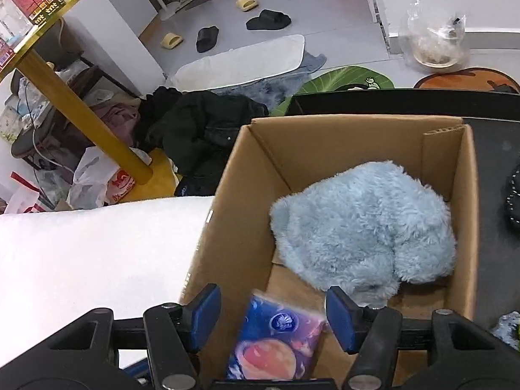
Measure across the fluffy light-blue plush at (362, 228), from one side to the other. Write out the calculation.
Real span ≈ 8.3 cm
Edges: (338, 173), (392, 296)
Apparent span = sqrt((392 - 338)^2 + (296 - 173)^2) = 134 px
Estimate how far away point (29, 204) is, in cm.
103.2
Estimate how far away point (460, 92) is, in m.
0.237
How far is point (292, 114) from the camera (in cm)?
31.9
